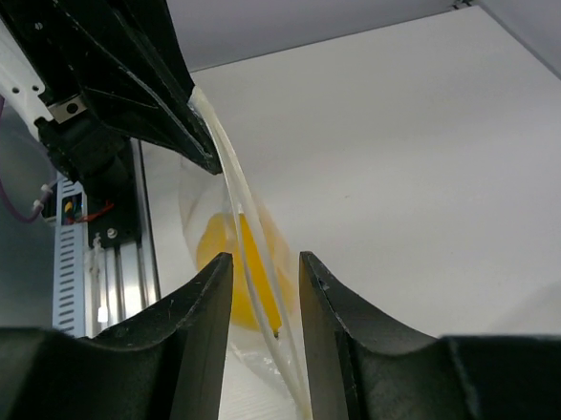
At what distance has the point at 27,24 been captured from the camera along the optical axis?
0.518ft

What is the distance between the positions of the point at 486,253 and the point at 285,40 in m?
0.572

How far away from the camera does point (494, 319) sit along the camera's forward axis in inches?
16.84

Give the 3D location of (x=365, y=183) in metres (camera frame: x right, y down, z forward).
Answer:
(0.121, -0.038, 0.538)

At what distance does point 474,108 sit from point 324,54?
28.0 cm

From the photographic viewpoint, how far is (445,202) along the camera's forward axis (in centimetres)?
51.3

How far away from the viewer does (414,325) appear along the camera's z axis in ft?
1.407

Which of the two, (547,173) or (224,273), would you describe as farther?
(547,173)

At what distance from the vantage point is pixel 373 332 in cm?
7.5

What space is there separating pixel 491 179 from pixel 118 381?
1.913 ft

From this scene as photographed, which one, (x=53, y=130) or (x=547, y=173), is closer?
(x=53, y=130)

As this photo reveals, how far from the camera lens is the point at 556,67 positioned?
65.0cm

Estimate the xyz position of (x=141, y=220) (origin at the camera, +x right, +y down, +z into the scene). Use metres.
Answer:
(-0.195, 0.015, 0.523)

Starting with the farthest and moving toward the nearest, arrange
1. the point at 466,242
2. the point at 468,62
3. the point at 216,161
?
the point at 468,62 → the point at 466,242 → the point at 216,161

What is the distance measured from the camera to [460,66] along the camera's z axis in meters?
0.663

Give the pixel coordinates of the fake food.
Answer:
(255, 263)

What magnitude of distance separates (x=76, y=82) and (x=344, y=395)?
19.5cm

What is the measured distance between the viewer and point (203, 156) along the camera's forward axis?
0.171 meters
